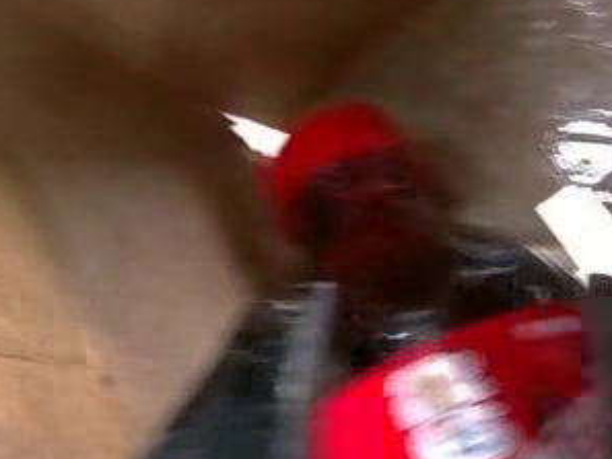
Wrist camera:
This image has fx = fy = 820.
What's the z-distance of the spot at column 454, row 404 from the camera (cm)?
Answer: 8.6 cm
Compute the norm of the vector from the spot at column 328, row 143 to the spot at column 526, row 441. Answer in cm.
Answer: 6.2 cm
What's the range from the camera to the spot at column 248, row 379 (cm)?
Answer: 8.6 cm
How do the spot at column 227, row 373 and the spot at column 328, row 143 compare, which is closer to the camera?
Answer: the spot at column 227, row 373
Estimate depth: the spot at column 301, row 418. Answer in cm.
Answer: 8.3 cm
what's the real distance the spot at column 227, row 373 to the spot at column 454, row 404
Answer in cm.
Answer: 2.4 cm
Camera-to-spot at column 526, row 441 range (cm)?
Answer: 8.4 cm
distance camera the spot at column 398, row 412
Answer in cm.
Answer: 8.7 cm
